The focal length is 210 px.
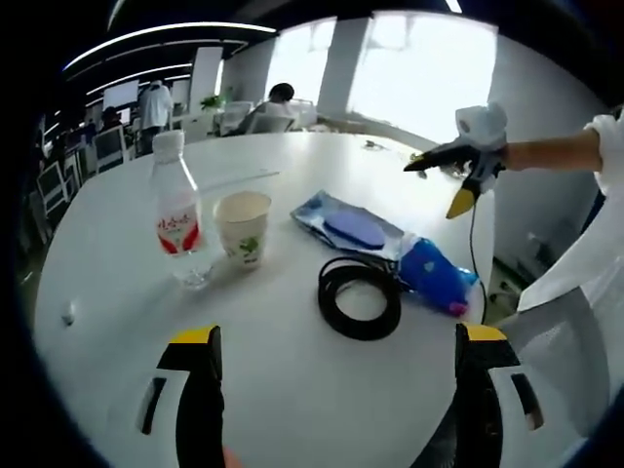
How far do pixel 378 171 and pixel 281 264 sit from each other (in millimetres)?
600

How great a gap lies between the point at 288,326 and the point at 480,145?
355 millimetres

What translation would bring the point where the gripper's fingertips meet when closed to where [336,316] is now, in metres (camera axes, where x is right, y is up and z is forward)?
(0.008, -0.032, 0.090)

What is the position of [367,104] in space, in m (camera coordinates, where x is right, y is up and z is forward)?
(0.466, 1.806, 2.305)

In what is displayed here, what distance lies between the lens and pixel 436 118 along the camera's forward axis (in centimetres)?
183.1

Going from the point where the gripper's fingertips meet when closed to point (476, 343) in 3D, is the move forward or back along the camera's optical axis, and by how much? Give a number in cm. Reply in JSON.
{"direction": "back", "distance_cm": 5.3}

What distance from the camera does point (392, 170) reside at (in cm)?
79.4

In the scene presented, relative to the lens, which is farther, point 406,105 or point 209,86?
point 209,86

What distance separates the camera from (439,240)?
41.2cm

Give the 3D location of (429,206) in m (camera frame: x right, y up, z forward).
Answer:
(0.288, 0.101, 0.560)

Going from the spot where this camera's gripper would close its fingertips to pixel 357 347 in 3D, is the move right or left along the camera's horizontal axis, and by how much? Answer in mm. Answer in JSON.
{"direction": "right", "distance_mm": 29}

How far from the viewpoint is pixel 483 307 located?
0.268 metres

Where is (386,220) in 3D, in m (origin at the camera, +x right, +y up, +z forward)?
(0.107, 0.038, 0.395)

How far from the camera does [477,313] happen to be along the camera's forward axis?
25.6cm

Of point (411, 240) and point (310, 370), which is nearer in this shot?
point (310, 370)

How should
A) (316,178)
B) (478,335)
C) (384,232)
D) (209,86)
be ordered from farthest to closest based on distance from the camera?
(209,86) → (316,178) → (384,232) → (478,335)

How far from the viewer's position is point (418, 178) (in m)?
0.785

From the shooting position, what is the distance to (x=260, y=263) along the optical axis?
268 millimetres

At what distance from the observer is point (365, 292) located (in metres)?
0.261

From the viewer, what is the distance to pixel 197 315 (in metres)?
0.184

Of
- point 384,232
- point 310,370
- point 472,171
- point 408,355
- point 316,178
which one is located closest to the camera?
point 310,370

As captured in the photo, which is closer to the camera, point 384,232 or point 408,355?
point 408,355

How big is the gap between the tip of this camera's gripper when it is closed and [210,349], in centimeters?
7.4

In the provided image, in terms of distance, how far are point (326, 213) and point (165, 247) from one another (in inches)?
11.13

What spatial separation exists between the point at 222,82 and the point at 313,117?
4.082 metres

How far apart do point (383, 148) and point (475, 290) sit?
3.731 ft

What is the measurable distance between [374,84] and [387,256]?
108.94 inches
